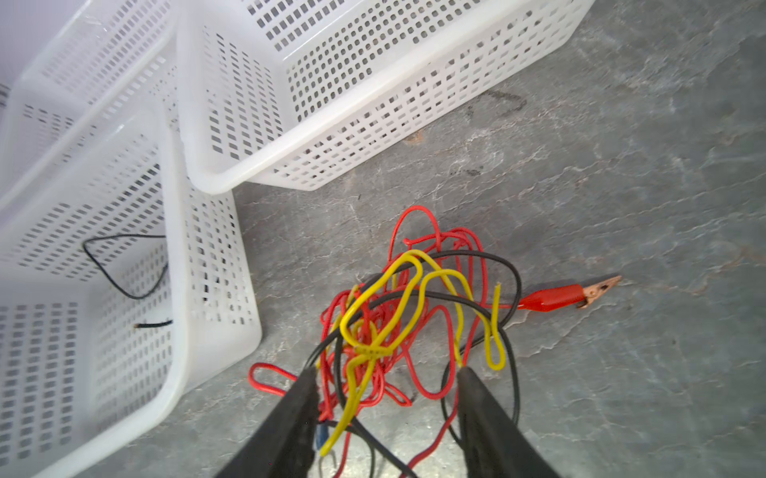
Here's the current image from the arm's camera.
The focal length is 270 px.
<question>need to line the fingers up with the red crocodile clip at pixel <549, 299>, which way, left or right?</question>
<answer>right</answer>
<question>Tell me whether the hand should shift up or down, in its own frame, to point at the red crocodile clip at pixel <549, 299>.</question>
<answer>down</answer>
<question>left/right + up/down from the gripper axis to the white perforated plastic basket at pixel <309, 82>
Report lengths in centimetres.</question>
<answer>left 8.9 centimetres / up 9.1 centimetres</answer>
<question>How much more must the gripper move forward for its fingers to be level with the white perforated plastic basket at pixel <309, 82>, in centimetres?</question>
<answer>30.3 centimetres</answer>
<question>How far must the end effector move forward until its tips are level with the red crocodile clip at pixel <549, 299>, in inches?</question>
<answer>3.2 inches</answer>
